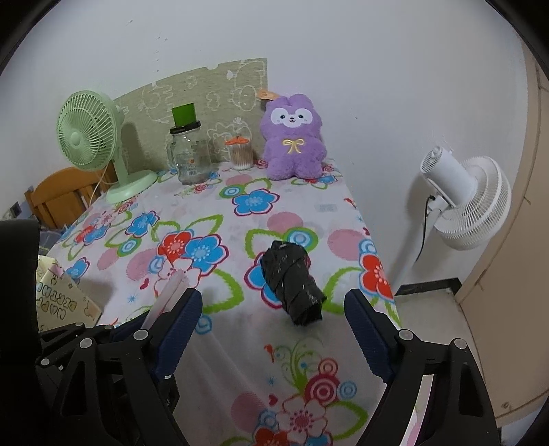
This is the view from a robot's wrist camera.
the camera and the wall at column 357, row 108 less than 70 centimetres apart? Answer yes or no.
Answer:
Yes
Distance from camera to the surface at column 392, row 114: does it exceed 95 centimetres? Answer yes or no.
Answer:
No
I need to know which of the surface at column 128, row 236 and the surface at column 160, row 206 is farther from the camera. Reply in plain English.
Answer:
Between the surface at column 128, row 236 and the surface at column 160, row 206, the one lying at greater depth is the surface at column 160, row 206.
